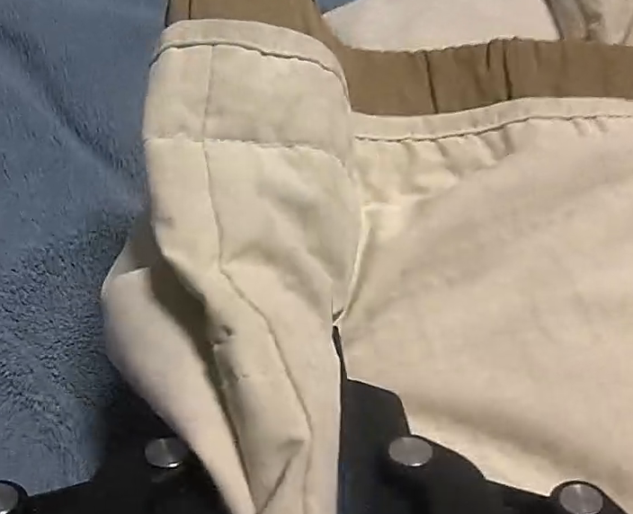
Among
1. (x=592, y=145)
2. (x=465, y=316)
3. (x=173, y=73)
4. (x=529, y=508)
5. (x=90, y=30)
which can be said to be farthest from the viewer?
(x=90, y=30)

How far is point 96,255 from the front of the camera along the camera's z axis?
0.496 feet

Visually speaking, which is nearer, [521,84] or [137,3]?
[521,84]

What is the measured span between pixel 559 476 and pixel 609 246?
0.066 meters

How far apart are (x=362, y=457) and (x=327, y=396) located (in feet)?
0.039

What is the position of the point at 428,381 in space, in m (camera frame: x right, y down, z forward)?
(0.025, 0.028, 0.122)

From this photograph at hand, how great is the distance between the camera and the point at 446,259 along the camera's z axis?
14.3cm

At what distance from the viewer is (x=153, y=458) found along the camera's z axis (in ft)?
0.259

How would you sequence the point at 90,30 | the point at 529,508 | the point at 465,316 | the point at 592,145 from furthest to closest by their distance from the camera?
1. the point at 90,30
2. the point at 592,145
3. the point at 465,316
4. the point at 529,508

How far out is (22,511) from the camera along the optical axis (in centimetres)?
6.5

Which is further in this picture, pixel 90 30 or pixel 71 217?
pixel 90 30

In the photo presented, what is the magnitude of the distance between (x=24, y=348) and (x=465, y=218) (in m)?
0.124

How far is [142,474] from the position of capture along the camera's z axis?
7.5 cm

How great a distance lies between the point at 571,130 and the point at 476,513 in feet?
0.453

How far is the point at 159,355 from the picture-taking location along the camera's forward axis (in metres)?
0.090

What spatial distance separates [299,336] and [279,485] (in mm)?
27

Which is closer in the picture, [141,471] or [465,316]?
[141,471]

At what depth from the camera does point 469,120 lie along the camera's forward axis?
0.548 ft

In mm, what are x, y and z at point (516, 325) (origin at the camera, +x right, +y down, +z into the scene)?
(48, 17, 128)

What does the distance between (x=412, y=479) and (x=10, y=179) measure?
5.81 inches

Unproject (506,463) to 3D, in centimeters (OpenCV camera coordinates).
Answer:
(4.2, 4.6, 11.3)

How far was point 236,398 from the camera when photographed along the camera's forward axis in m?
0.084

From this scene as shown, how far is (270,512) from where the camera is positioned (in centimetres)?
7.3
